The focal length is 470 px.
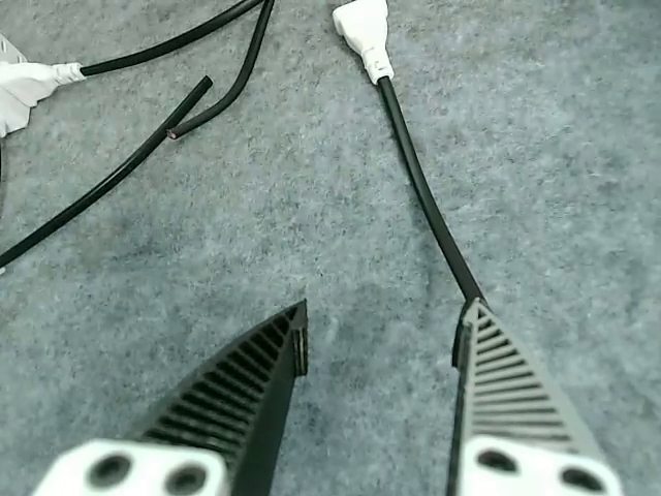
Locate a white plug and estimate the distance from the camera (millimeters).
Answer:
(364,29), 200 millimeters

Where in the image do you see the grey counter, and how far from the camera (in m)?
(309, 207), 0.189 m

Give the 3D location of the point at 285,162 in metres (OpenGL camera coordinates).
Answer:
(-0.019, 0.037, -0.199)

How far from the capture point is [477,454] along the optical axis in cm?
7.5

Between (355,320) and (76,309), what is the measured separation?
4.82 inches

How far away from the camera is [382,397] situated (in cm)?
15.6

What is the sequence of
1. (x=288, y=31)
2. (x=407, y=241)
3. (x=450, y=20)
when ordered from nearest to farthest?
(x=407, y=241) → (x=450, y=20) → (x=288, y=31)

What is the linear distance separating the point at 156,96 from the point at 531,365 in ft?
0.69

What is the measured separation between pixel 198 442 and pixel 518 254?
12.3cm

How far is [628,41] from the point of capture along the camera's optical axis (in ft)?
0.59

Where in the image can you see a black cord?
(425, 196)

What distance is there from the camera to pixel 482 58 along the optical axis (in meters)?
0.19

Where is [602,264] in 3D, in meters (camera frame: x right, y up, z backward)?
(0.089, -0.005, -0.153)

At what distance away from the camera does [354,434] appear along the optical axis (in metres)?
0.15

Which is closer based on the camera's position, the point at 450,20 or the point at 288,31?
the point at 450,20

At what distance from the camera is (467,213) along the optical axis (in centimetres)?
17.1

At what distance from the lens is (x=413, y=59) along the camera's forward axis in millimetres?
201

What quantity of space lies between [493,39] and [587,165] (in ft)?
0.22

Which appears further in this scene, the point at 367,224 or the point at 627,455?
the point at 367,224

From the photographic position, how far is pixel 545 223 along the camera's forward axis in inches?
6.40
